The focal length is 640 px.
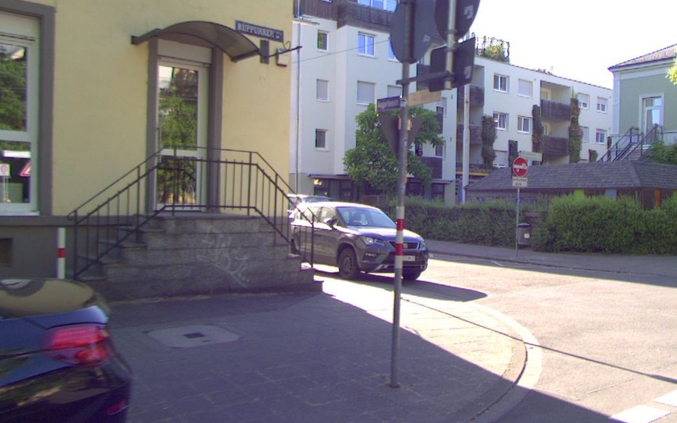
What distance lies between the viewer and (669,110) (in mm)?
35709

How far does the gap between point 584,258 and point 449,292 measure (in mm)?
8357

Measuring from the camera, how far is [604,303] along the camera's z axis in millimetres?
9793

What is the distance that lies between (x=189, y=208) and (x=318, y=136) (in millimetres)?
27866

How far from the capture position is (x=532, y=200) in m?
21.9

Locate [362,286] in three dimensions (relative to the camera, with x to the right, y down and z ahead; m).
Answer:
(0.43, 1.22, 10.83)

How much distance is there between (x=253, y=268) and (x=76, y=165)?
2.77 meters

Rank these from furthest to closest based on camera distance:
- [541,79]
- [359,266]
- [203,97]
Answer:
1. [541,79]
2. [359,266]
3. [203,97]

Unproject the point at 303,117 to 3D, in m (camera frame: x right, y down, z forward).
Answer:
(-1.97, -5.20, 37.02)

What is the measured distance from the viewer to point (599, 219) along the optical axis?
1935cm

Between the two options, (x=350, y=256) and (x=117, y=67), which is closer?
(x=117, y=67)

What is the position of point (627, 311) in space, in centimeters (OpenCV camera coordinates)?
(426, 142, 910)

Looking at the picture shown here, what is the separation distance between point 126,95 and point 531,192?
17604 millimetres

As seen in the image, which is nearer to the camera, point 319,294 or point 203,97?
point 319,294

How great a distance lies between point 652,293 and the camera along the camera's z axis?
1096 cm

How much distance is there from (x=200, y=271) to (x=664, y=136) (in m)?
34.6

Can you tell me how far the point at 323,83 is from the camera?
37.8 metres

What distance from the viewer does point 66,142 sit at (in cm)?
899

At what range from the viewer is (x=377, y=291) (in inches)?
403

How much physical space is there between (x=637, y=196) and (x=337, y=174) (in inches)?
817

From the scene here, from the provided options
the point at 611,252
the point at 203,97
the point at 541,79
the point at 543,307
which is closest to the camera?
the point at 543,307

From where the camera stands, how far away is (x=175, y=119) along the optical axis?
47.1 feet

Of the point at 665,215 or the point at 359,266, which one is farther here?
the point at 665,215
